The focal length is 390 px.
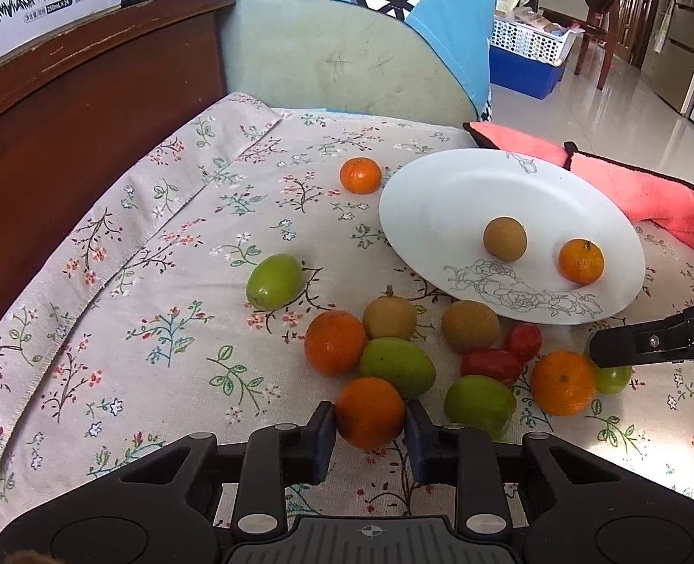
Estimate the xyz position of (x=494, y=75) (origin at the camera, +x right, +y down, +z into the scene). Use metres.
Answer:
(0.659, -0.975, 1.539)

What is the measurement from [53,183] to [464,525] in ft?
1.01

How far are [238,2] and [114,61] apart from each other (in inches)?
8.05

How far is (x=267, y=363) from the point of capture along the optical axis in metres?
0.20

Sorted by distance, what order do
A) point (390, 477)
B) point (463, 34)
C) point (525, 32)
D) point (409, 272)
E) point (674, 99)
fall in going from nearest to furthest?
point (390, 477)
point (409, 272)
point (463, 34)
point (525, 32)
point (674, 99)

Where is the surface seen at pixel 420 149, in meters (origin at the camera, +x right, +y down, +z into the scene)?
(0.073, -0.136, 0.378)

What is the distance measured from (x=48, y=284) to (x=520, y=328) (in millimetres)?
289

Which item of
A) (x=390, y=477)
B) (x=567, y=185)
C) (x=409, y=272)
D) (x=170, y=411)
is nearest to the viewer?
(x=390, y=477)

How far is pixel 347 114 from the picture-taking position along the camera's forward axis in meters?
0.43

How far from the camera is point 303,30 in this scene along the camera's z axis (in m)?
0.38

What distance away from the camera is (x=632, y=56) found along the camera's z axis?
3.00 metres

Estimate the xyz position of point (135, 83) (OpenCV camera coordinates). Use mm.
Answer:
(-189, -179, 278)

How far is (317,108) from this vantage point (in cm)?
43.7

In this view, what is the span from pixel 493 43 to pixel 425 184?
1640 mm

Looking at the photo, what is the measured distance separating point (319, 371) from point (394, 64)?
0.36 meters

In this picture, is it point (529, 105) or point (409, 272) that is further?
point (529, 105)

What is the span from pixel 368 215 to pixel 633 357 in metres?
0.21

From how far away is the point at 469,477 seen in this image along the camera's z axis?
0.237 feet

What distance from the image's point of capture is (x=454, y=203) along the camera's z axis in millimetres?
290

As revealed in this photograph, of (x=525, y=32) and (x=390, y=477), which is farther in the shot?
(x=525, y=32)

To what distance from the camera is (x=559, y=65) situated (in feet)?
4.40

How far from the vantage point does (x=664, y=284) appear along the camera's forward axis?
240 millimetres
